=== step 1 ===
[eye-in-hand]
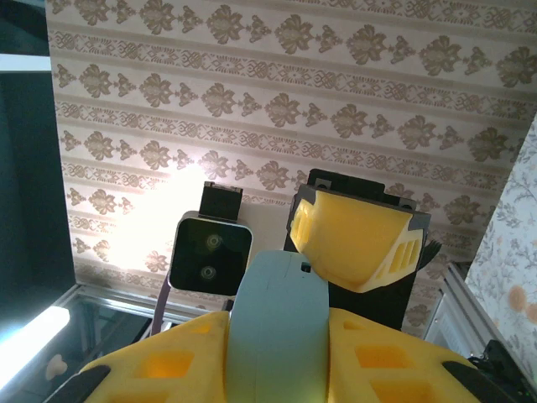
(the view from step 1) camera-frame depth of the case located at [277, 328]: 7.8 cm
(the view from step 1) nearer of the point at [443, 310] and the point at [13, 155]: The point at [443, 310]
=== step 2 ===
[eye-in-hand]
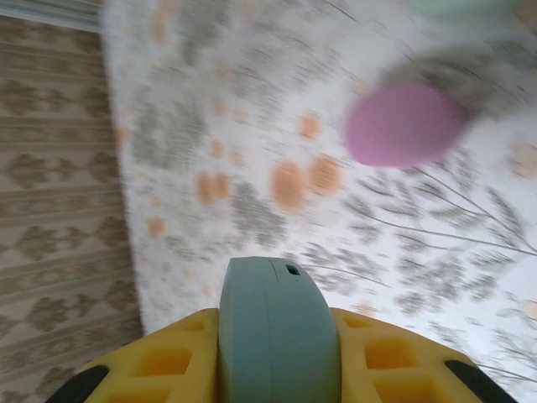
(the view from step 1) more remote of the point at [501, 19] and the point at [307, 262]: The point at [501, 19]
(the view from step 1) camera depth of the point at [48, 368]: 284.7 cm
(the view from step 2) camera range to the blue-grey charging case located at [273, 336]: 7.0 cm
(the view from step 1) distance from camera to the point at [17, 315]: 307.2 cm
